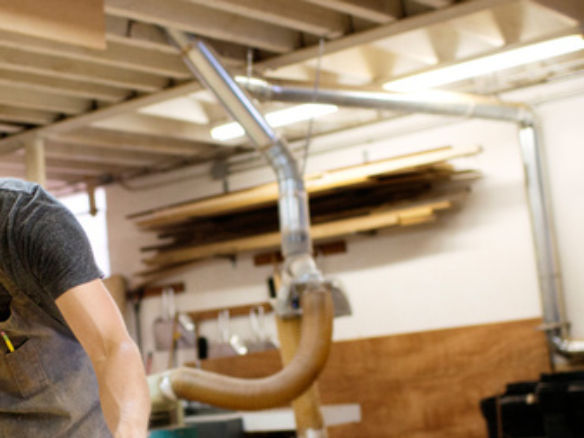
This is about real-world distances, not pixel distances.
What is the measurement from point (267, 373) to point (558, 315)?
2062 millimetres

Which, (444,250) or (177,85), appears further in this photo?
(444,250)

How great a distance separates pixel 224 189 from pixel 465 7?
10.5 feet

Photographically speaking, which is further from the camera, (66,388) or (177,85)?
(177,85)

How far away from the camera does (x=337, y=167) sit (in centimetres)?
681

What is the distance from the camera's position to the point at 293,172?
5.22 metres

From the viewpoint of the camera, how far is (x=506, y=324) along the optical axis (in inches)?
238

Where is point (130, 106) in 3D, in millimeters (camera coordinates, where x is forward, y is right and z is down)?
(5422, -956, -667)

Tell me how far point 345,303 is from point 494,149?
1452 mm

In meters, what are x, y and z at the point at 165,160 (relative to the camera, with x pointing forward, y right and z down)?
(7.43, -1.03, -0.48)

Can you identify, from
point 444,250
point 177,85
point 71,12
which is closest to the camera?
point 71,12

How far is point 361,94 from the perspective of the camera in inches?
210

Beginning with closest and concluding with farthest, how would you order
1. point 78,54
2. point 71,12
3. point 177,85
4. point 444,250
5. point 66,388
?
point 66,388, point 71,12, point 78,54, point 177,85, point 444,250

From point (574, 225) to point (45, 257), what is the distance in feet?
16.0

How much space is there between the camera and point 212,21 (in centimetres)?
445

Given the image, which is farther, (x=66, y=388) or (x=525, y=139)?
(x=525, y=139)

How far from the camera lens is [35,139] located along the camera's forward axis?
19.0 feet

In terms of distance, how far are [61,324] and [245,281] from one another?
5.33 m

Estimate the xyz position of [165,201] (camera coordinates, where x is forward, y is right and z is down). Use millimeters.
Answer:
(7573, -1050, -145)

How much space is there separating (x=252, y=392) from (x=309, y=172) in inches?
108

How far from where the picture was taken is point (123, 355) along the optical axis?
58.2 inches

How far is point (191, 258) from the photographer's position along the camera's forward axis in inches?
278

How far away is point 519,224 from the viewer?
6.07m
